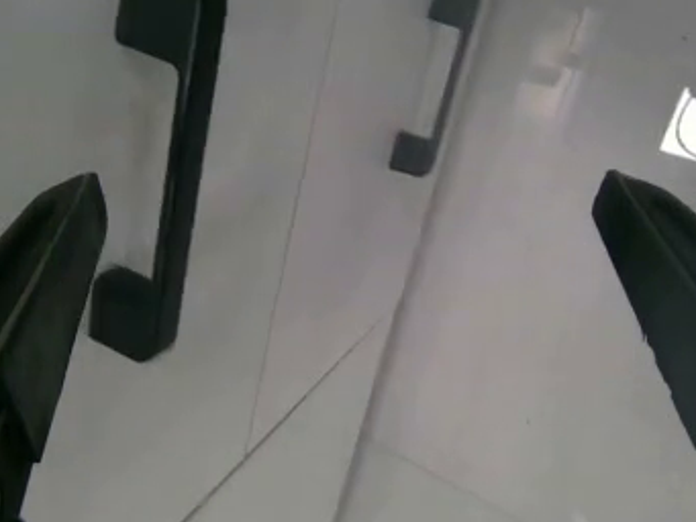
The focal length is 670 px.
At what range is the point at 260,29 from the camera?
0.696ft

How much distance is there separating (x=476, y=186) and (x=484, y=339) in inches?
5.13

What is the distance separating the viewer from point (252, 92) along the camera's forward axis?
221 mm

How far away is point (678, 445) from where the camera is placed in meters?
0.531

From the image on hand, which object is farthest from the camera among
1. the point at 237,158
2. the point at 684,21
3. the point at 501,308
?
the point at 501,308

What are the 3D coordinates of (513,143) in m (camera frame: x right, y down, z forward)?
(0.133, -0.098, 0.568)

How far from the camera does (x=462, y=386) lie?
592 mm

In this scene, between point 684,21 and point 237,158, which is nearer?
point 237,158

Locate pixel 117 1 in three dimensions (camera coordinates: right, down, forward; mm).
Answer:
(-55, -61, 153)

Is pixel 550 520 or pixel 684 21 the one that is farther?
pixel 550 520

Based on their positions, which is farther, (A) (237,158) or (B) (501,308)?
(B) (501,308)

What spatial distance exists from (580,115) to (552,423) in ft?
0.809

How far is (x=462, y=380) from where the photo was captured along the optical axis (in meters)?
0.590

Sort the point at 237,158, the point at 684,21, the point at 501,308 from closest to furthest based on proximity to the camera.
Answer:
1. the point at 237,158
2. the point at 684,21
3. the point at 501,308

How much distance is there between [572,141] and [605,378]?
0.184 meters

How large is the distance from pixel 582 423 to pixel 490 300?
0.118 meters

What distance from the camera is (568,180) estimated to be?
54.9 cm

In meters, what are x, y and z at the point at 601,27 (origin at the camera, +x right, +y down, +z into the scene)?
(0.189, -0.177, 0.519)

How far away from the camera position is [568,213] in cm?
55.4

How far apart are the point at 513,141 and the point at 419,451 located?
292mm

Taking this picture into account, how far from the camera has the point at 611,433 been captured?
549 millimetres

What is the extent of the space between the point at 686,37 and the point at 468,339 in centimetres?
28.2

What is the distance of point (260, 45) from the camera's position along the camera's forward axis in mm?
216
